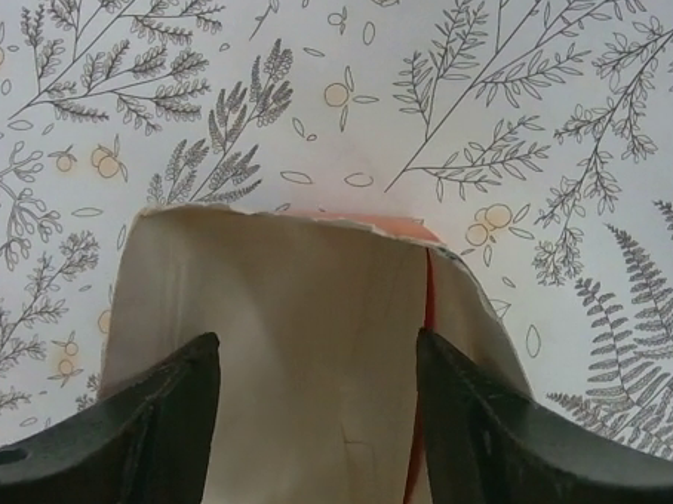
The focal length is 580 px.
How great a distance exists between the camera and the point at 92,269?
24.6 cm

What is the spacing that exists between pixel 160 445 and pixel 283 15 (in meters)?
0.182

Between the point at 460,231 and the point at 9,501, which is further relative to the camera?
the point at 460,231

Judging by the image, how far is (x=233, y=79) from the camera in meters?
0.231

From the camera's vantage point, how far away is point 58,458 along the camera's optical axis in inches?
2.83

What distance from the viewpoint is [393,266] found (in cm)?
21.9

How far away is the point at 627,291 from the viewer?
215mm

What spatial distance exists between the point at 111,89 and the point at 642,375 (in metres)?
0.237

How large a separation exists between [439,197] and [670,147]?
3.27 inches

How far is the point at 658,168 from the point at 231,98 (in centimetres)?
16.2

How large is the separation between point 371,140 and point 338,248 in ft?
0.143

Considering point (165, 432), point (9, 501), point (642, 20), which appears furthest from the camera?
point (642, 20)

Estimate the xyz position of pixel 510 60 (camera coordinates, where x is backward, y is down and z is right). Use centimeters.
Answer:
(-21.6, -7.0, 6.4)

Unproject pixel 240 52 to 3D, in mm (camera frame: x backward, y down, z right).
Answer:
(-230, -78, -38)

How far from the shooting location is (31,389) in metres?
0.254

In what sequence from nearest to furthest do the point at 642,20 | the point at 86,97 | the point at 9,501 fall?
the point at 9,501
the point at 642,20
the point at 86,97

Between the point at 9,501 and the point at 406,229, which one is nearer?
the point at 9,501

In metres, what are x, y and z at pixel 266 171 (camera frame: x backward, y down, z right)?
(-0.232, -0.032, -0.028)

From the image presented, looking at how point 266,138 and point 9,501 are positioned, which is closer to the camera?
point 9,501

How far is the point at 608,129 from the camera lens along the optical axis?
0.213 meters

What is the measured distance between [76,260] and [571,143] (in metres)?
0.205

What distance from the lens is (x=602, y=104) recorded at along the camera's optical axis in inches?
8.36

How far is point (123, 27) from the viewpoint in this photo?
23.7 centimetres
